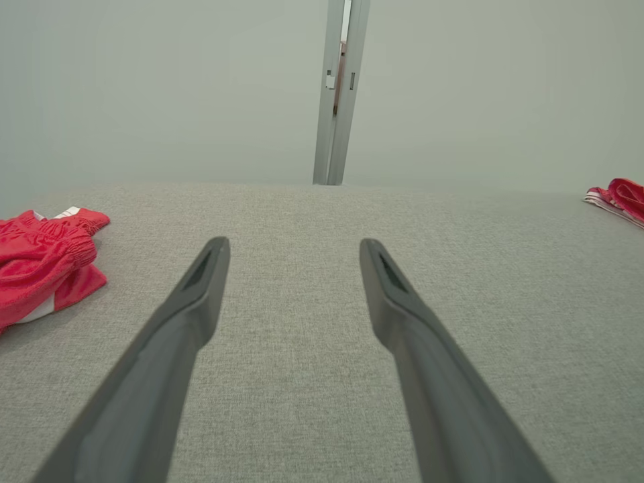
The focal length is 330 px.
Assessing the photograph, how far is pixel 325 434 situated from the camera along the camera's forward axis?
200 mm

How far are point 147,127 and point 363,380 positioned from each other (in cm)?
72.3

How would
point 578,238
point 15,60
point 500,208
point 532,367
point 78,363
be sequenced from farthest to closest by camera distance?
point 15,60 → point 500,208 → point 578,238 → point 532,367 → point 78,363

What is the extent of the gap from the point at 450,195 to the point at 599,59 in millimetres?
620

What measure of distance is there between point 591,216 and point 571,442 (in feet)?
1.318

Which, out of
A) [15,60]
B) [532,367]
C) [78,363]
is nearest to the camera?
[78,363]

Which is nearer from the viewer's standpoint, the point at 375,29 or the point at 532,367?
the point at 532,367

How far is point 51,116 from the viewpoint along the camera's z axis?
642 mm

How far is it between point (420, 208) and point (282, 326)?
11.23 inches

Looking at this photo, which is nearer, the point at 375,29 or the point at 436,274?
the point at 436,274

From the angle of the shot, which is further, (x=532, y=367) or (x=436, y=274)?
(x=436, y=274)

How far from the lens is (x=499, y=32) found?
714 millimetres

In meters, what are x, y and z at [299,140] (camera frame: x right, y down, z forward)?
(-0.054, -0.242, 0.773)

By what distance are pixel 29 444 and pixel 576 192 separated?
1218mm

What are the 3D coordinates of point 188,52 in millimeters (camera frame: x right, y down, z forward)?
(-275, -391, 630)

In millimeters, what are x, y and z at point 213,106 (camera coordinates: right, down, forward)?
(-241, -303, 696)

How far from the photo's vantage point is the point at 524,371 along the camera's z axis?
25.3 centimetres

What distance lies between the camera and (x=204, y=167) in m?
0.767

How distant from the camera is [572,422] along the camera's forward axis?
0.747ft

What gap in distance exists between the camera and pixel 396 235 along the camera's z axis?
1.253 feet

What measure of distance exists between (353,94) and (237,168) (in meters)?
0.319

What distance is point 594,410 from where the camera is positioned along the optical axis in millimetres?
237

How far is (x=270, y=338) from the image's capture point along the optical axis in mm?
245
